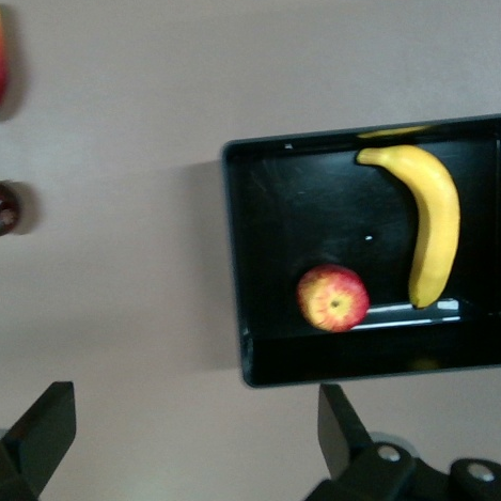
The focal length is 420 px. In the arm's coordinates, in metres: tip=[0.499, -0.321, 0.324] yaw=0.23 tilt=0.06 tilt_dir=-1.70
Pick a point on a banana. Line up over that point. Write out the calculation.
Banana: at (428, 181)
Spot straight below the gripper: (219, 261)
Gap right in the image ≈ 0.221 m
Gap up in the image ≈ 0.090 m
Image right, in the arm's axes = (cos(yaw), sin(yaw)) = (cos(0.23), sin(0.23)) = (0.974, 0.228)
Image up, in the arm's axes = (-sin(yaw), cos(yaw)) = (-0.228, 0.974)
Move = gap right · image right + gap up · image up = 0.221 · (0.974, 0.228) + 0.090 · (-0.228, 0.974) = (0.195, 0.138) m
New position = tip + move = (0.499, -0.321) + (0.195, 0.138) = (0.694, -0.183) m
Distance to move = √(0.195² + 0.138²) = 0.239 m
Lined up to begin with (within 0.02 m)? 0.239 ≥ 0.02, so no
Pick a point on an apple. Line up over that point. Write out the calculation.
Apple: at (333, 302)
Spot straight below the gripper: (219, 261)
Gap right in the image ≈ 0.119 m
Gap up in the image ≈ -0.033 m
Image right, in the arm's axes = (cos(yaw), sin(yaw)) = (cos(0.23), sin(0.23)) = (0.974, 0.228)
Image up, in the arm's axes = (-sin(yaw), cos(yaw)) = (-0.228, 0.974)
Move = gap right · image right + gap up · image up = 0.119 · (0.974, 0.228) + (-0.033) · (-0.228, 0.974) = (0.123, -0.005) m
New position = tip + move = (0.499, -0.321) + (0.123, -0.005) = (0.622, -0.326) m
Distance to move = √(0.123² + (-0.005)²) = 0.123 m
Lined up to begin with (within 0.02 m)? 0.123 ≥ 0.02, so no
